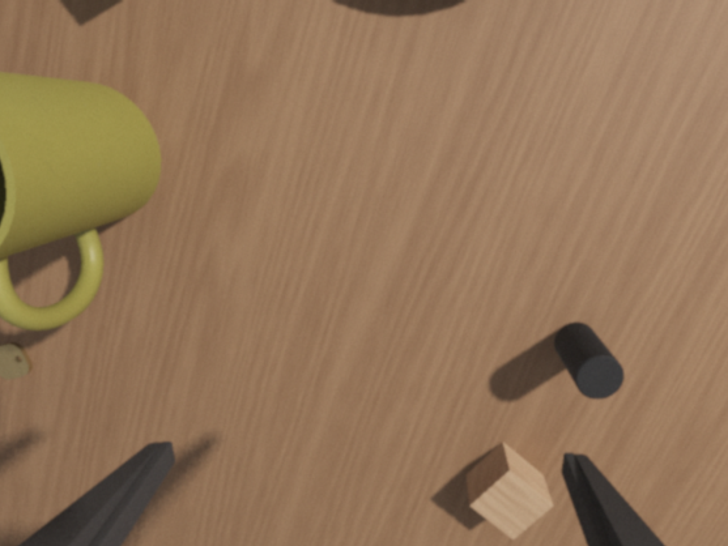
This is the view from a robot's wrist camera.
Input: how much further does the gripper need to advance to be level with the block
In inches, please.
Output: 5.9 in.
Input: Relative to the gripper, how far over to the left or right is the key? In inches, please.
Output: 8.8 in left.
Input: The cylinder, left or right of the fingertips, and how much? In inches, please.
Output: 3.6 in right.
